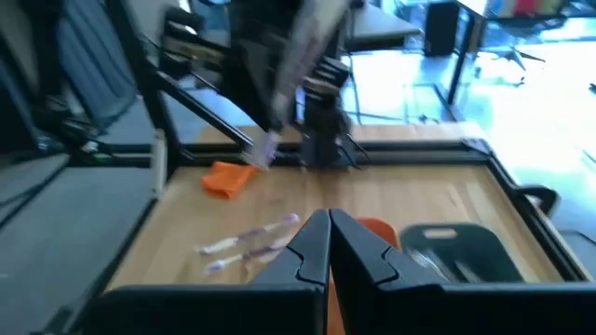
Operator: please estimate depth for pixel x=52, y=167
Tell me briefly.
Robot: The distance between the lens and pixel x=52, y=167 is 216 cm.
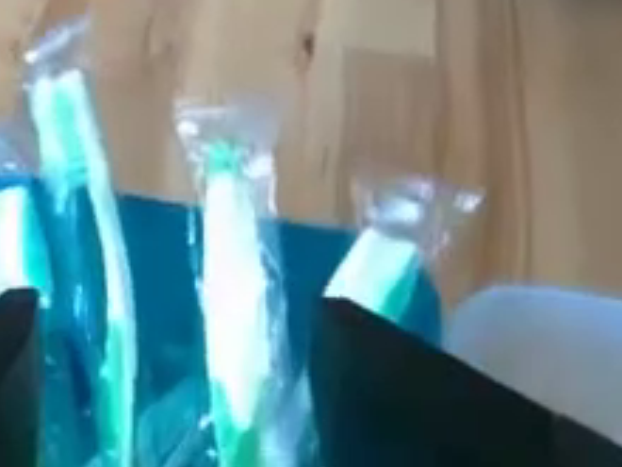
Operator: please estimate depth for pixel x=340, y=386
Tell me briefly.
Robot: The distance between the lens and pixel x=340, y=386 is 10 cm.
